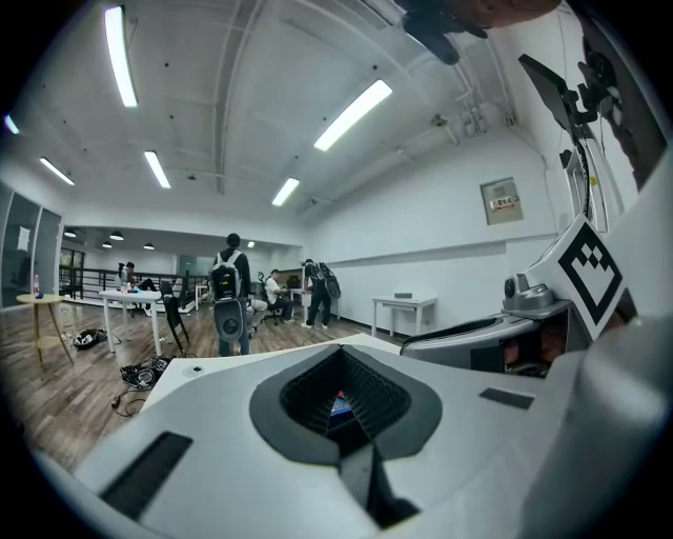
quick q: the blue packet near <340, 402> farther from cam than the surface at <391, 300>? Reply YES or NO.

NO

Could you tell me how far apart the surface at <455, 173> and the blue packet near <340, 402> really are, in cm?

about 276.7 centimetres

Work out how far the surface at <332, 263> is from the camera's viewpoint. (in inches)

about 158.2 inches

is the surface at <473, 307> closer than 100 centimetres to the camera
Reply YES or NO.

NO

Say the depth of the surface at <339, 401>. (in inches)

about 7.8 inches

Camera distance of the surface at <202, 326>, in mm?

about 2425 millimetres

